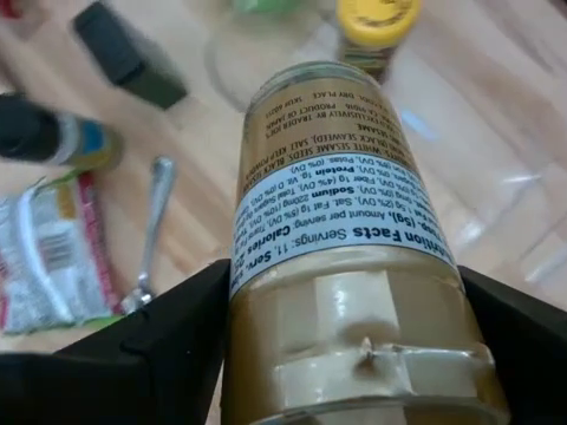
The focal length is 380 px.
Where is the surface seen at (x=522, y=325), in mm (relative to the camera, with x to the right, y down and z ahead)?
(45, 21, 69)

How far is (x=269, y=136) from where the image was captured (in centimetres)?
10.9

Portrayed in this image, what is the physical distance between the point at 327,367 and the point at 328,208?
0.111 feet

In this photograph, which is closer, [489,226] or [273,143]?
[273,143]

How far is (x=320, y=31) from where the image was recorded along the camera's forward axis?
1.106 ft

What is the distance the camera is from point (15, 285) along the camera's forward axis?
0.339m

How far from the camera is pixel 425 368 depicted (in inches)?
2.48

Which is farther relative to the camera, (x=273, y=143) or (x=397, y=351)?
(x=273, y=143)

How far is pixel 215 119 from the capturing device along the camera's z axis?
0.353 meters

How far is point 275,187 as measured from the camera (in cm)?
9.4

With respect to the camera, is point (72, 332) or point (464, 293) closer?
point (464, 293)

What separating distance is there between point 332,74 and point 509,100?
272 millimetres

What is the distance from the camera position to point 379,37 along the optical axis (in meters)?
0.225

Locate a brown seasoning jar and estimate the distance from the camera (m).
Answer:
[331,201], 0.085 m

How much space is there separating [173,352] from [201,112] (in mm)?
313

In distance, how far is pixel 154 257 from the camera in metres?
0.365

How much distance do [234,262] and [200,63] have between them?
0.998 feet

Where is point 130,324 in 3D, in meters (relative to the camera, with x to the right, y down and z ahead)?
(-0.028, 0.020, 0.071)
